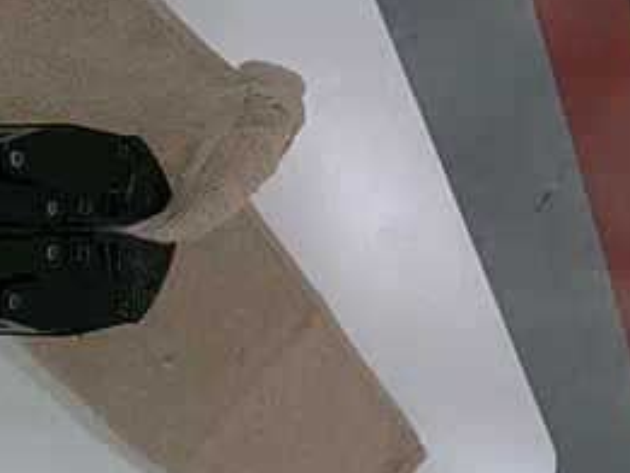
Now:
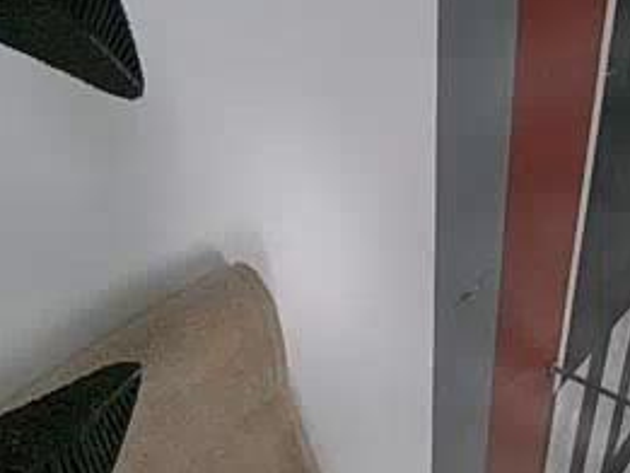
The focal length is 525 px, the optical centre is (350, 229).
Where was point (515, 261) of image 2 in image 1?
[591, 149]
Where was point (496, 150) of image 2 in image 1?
[526, 37]
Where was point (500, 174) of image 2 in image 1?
[541, 61]
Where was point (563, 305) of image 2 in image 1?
out of view
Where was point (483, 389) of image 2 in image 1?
[604, 291]
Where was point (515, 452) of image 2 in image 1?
out of view
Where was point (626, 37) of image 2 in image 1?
out of view
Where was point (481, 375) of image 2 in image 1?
[595, 277]
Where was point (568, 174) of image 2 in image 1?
[620, 41]
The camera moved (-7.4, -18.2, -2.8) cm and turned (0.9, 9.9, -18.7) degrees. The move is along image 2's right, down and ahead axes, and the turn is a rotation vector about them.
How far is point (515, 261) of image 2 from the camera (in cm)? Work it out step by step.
Match in image 1: (591, 149)
Lens distortion: small
Corrected for the turn = (591, 149) rotated by (-0.9, -9.9, 18.7) degrees = (500, 224)
Shift in y = 224 - 261 = -37 px
Pixels from centre = 224 - 229 = -5 px
Depth = (focal length * move down - pixels from centre * move ahead) / shift = (525 * (-18.2) - (-5) * (-2.8)) / (-37) = (-9555 - 14) / (-37) = -9569 / (-37) = 258.6 cm
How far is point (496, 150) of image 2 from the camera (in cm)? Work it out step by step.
Match in image 1: (526, 37)
Lens distortion: small
Corrected for the turn = (526, 37) rotated by (-0.9, -9.9, 18.7) degrees = (478, 104)
Shift in y = 104 - 150 = -46 px
Pixels from centre = 104 - 229 = -125 px
Depth = (focal length * move down - pixels from centre * move ahead) / shift = (525 * (-18.2) - (-125) * (-2.8)) / (-46) = (-9555 - 350) / (-46) = -9905 / (-46) = 215.3 cm
